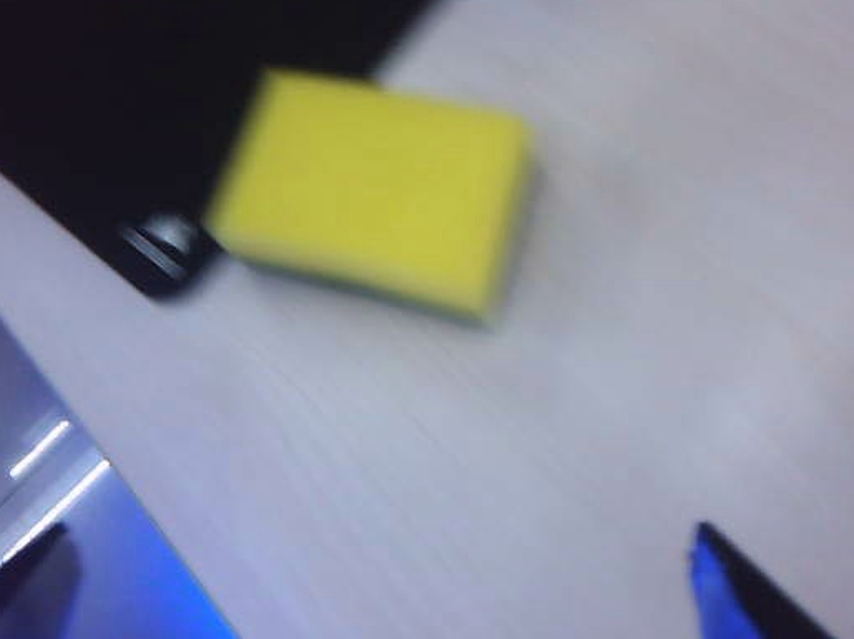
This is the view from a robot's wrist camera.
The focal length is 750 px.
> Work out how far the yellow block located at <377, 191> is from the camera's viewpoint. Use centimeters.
25.7 cm.
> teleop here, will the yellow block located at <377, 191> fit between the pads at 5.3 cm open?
No.
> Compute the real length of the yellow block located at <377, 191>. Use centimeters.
10.7 cm.
